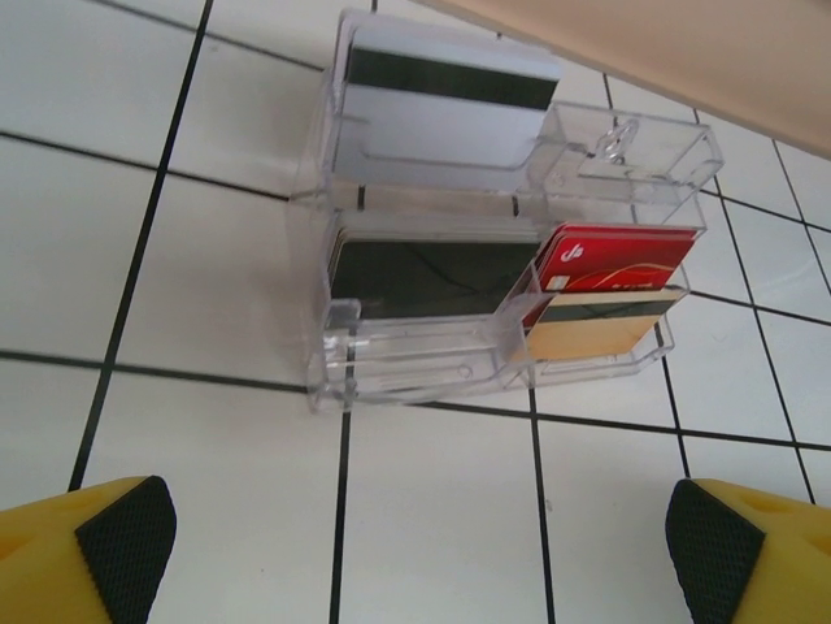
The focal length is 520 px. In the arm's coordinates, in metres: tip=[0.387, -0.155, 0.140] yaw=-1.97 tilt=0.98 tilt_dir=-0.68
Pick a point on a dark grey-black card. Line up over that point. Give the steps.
Dark grey-black card: at (429, 276)
Spot straight below the gripper: (289, 538)
Gap right in the image: about 0.032 m
Gap up in the image: about 0.093 m
Image right, in the arm's axes = (cos(yaw), sin(yaw)) = (cos(-1.97), sin(-1.97)) = (-0.389, -0.921)
Image up, in the arm's axes = (-sin(yaw), cos(yaw)) = (0.921, -0.389)
Move = gap right * image right + gap up * image up = 0.032 * (-0.389, -0.921) + 0.093 * (0.921, -0.389) = (0.073, -0.066) m
New position = tip + move = (0.387, -0.155) + (0.073, -0.066) = (0.460, -0.221) m
Distance to move = sqrt(0.073^2 + (-0.066)^2) = 0.098 m
Lined up already (within 0.02 m)? 0.098 >= 0.02, so no
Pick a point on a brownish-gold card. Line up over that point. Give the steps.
Brownish-gold card: at (599, 328)
Spot straight below the gripper: (289, 538)
Gap right in the image: about 0.141 m
Gap up in the image: about 0.103 m
Image right, in the arm's axes = (cos(yaw), sin(yaw)) = (cos(-1.97), sin(-1.97)) = (-0.389, -0.921)
Image up, in the arm's axes = (-sin(yaw), cos(yaw)) = (0.921, -0.389)
Move = gap right * image right + gap up * image up = 0.141 * (-0.389, -0.921) + 0.103 * (0.921, -0.389) = (0.040, -0.170) m
New position = tip + move = (0.387, -0.155) + (0.040, -0.170) = (0.427, -0.325) m
Distance to move = sqrt(0.040^2 + (-0.170)^2) = 0.175 m
Lined up already (within 0.02 m)? 0.175 >= 0.02, so no
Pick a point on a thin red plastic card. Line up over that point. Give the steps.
Thin red plastic card: at (612, 254)
Spot straight below the gripper: (289, 538)
Gap right in the image: about 0.123 m
Gap up in the image: about 0.122 m
Image right, in the arm's axes = (cos(yaw), sin(yaw)) = (cos(-1.97), sin(-1.97)) = (-0.389, -0.921)
Image up, in the arm's axes = (-sin(yaw), cos(yaw)) = (0.921, -0.389)
Move = gap right * image right + gap up * image up = 0.123 * (-0.389, -0.921) + 0.122 * (0.921, -0.389) = (0.065, -0.161) m
New position = tip + move = (0.387, -0.155) + (0.065, -0.161) = (0.452, -0.316) m
Distance to move = sqrt(0.065^2 + (-0.161)^2) = 0.174 m
Lined up already (within 0.02 m)? 0.174 >= 0.02, so no
